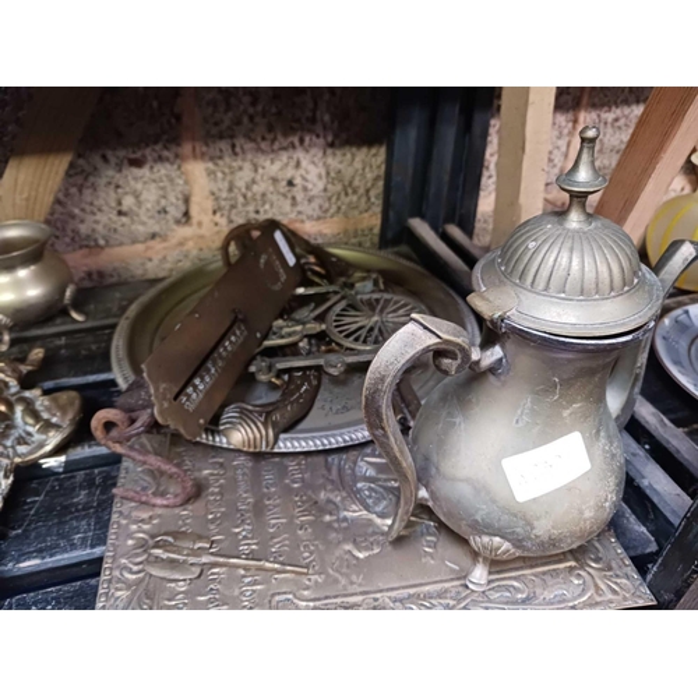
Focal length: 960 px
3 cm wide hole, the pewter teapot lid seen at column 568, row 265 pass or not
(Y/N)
N.
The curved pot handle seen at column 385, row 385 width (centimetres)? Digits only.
4.8
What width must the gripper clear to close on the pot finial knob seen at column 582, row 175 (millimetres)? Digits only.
22
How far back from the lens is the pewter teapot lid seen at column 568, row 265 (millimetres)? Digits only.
455
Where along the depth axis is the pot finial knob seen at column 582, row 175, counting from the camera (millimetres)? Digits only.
447
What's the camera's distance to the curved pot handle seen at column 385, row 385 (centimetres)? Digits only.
46.5
